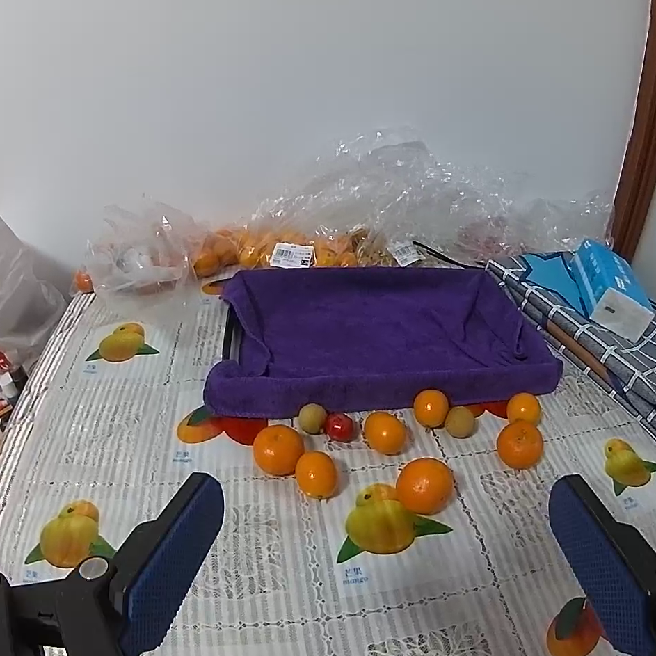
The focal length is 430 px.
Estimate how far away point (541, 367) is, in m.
0.410
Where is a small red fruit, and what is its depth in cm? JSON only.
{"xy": [341, 428], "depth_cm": 34.8}
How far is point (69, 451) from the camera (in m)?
0.296
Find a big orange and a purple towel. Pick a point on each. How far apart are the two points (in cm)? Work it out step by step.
Big orange: pixel (426, 484), depth ≈ 29.3 cm
Purple towel: pixel (364, 337), depth ≈ 46.9 cm
Gap across the image ≈ 12.5 cm
Depth gap = 46.9 - 29.3 = 17.6 cm
Distance = √(gap across the image² + depth gap²) = √(12.5² + 17.6²) = 21.6 cm
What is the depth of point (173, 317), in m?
0.465
